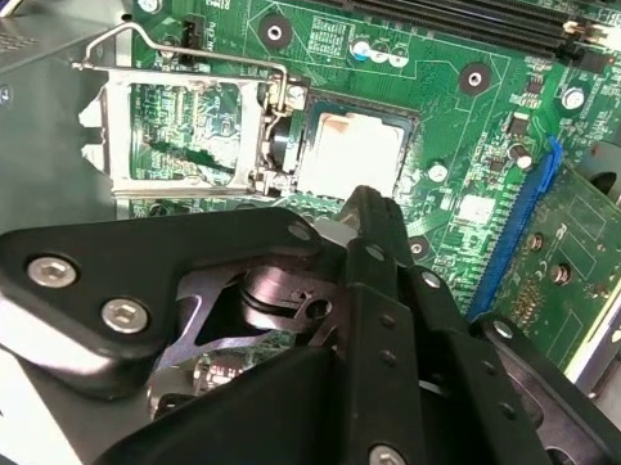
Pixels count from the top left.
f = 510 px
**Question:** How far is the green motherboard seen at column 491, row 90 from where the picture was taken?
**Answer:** About 19.0 cm

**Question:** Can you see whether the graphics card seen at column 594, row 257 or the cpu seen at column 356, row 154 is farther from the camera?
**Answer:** The cpu

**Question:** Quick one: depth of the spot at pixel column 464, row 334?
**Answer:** About 10.2 cm

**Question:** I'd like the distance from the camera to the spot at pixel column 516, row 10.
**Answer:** About 17.4 cm

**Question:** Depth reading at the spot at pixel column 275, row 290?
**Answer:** About 11.1 cm

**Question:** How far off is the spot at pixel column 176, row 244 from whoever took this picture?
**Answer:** About 9.2 cm

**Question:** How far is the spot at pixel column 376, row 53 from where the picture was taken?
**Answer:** About 18.6 cm

